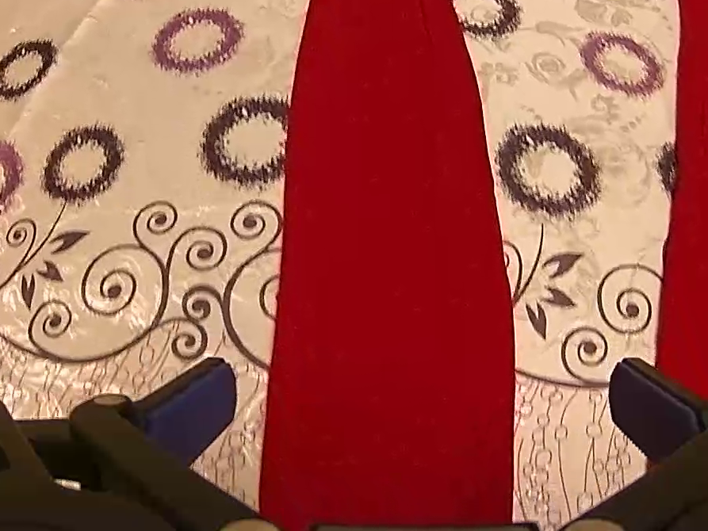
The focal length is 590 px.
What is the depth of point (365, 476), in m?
0.255
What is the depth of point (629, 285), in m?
0.322
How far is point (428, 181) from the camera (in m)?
0.341
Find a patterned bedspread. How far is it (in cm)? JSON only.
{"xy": [31, 205], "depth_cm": 30.4}
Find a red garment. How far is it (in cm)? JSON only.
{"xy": [392, 356], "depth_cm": 28.7}
